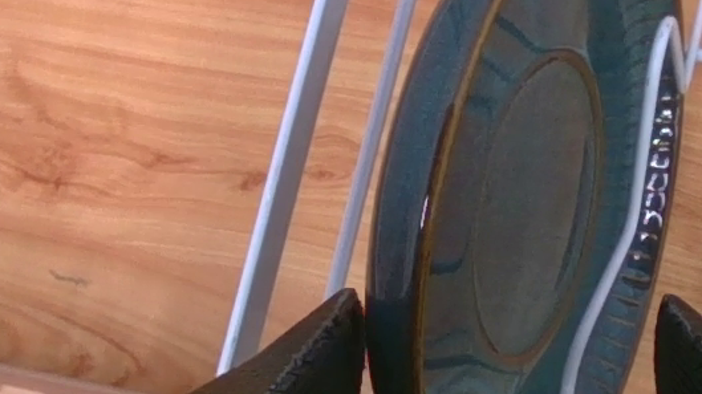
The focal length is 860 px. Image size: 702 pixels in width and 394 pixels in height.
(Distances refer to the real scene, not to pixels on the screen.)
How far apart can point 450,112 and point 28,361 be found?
0.214 metres

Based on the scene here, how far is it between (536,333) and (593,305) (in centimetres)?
2.4

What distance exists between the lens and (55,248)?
293mm

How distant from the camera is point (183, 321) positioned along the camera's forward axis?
0.909 feet

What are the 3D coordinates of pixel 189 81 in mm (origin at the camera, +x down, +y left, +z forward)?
(-36, 49, 287)

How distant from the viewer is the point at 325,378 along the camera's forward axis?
118 millimetres

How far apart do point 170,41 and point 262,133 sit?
0.044 metres

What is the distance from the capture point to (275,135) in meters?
0.276

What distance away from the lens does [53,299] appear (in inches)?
11.44

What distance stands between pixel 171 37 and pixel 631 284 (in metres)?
0.167

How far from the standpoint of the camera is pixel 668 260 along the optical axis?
0.775 ft

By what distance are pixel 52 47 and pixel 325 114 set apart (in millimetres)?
96

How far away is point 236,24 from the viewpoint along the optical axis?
0.285 meters

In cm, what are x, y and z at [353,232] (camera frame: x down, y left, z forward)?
(1.1, -0.2, 26.4)

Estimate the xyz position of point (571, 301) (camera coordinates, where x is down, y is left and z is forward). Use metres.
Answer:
(0.024, -0.051, 0.192)

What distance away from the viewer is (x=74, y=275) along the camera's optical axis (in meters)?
0.290

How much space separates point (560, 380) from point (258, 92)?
13.8 cm

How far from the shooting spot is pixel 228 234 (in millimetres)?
277
